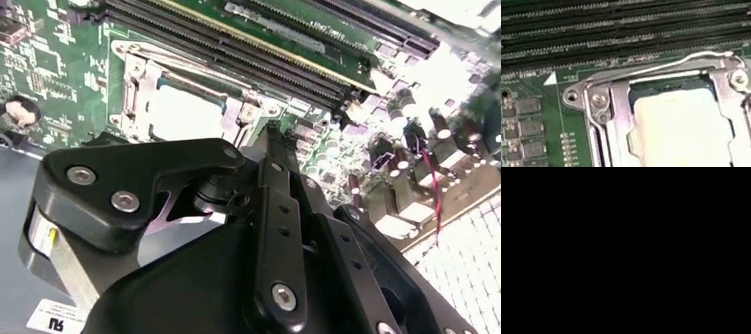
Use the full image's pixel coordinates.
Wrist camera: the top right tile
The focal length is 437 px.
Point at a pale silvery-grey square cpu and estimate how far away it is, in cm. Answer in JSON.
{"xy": [680, 136], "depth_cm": 20.1}
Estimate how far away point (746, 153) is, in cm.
20.1
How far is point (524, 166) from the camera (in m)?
0.201
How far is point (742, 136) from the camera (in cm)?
20.3
